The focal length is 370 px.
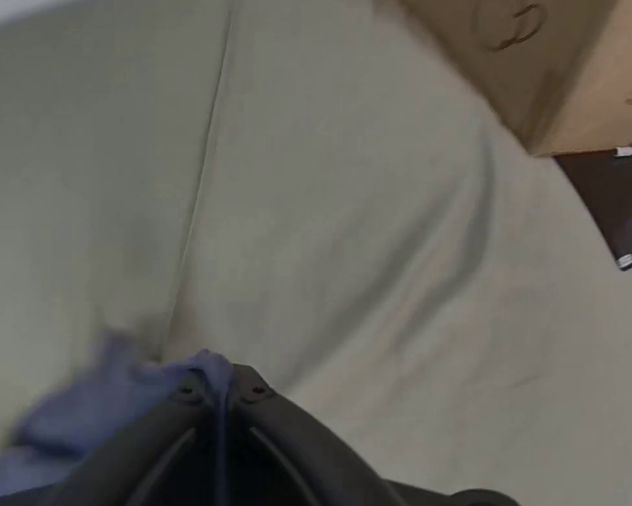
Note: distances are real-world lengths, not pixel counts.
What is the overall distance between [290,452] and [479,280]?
0.282 metres

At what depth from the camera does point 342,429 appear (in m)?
0.244

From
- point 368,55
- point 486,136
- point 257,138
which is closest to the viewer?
point 257,138

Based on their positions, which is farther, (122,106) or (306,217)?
(122,106)

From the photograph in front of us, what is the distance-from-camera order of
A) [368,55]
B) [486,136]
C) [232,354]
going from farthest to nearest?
[368,55]
[486,136]
[232,354]

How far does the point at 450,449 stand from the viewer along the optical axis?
0.809ft

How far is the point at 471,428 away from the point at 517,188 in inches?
9.80

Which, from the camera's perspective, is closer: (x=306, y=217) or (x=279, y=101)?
(x=306, y=217)

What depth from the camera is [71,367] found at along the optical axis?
231 millimetres

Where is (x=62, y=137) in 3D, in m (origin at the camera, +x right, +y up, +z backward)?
(-0.279, 0.129, -0.329)

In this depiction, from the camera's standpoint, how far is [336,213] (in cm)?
32.3

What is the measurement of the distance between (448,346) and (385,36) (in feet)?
1.422

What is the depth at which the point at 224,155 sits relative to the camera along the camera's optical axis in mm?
339

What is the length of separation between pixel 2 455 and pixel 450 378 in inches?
13.68

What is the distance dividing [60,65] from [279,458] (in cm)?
57.1

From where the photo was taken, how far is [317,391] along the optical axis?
254mm

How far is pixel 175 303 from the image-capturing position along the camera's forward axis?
267 mm

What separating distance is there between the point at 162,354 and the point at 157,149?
205 millimetres

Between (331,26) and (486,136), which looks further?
(331,26)

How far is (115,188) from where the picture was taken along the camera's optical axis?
1.005 feet

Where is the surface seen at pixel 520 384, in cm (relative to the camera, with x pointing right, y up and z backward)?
(17.6, -10.9, -27.5)

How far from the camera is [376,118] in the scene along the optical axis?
1.274ft

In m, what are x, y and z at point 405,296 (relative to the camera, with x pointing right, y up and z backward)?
(0.073, -0.035, -0.295)
